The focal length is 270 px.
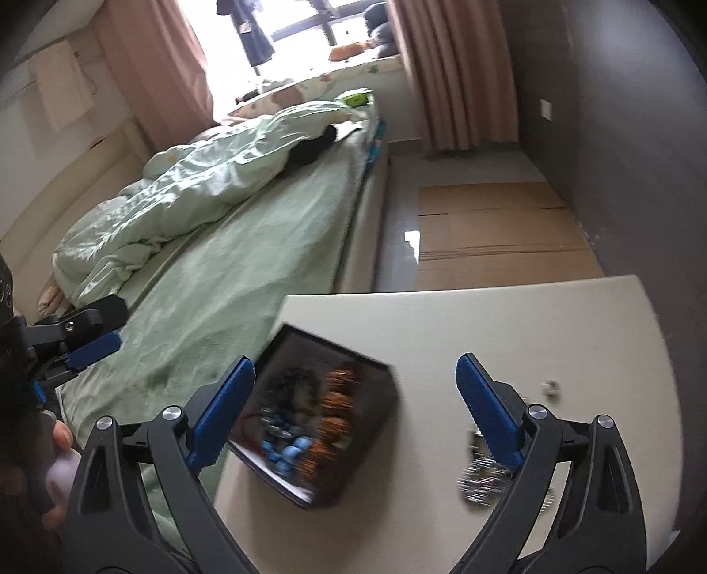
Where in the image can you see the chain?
[480, 475]

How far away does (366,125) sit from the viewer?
2.943 feet

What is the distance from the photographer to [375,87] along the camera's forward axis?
4.133 ft

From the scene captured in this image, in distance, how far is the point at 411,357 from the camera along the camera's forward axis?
9.26 inches

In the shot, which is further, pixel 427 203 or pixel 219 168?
pixel 427 203

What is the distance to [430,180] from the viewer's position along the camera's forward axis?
4.185 feet

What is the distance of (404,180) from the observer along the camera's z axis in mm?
1346

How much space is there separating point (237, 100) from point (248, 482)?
2543 mm

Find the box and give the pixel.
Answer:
(318, 415)

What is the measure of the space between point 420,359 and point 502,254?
0.778 meters

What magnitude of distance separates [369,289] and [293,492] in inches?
24.80

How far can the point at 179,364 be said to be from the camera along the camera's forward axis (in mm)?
301

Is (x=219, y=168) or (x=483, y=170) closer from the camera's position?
(x=219, y=168)

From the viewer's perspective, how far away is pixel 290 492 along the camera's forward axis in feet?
0.431

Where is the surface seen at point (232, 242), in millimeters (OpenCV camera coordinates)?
(-236, -79, 484)

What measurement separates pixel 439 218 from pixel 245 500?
109.6cm

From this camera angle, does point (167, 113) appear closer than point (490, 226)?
No

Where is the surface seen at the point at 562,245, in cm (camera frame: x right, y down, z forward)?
(76.0, -13.8, 76.8)

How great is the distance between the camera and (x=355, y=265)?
64.6 centimetres
